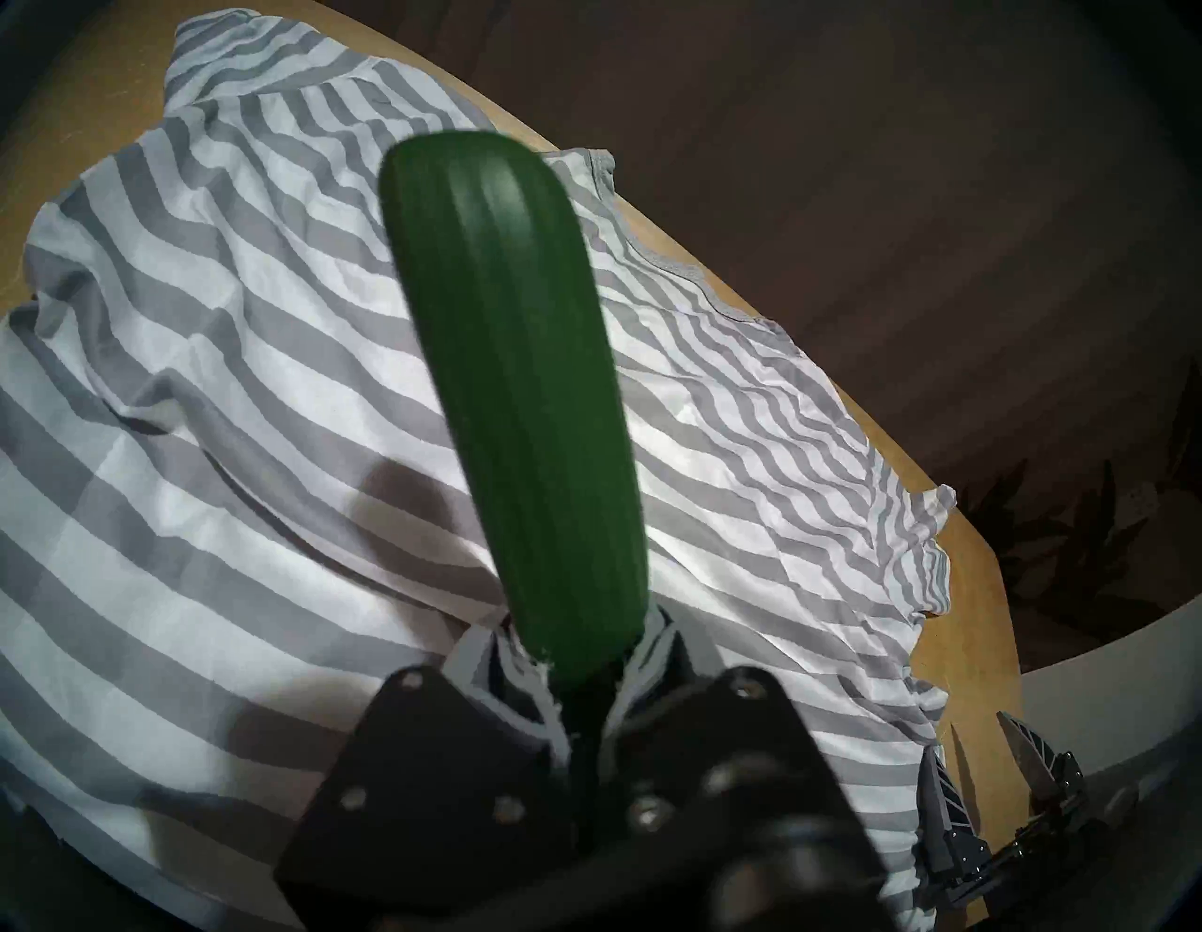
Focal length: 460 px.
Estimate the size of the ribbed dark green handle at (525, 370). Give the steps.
Physical size: about 9.6 cm
Opposite edges: (452, 132), (614, 659)
Size in pixels = sqrt((614 - 452)^2 + (659 - 132)^2) = 551 px
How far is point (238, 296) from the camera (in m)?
0.151
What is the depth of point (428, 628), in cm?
14.7
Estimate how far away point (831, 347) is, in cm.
104.4
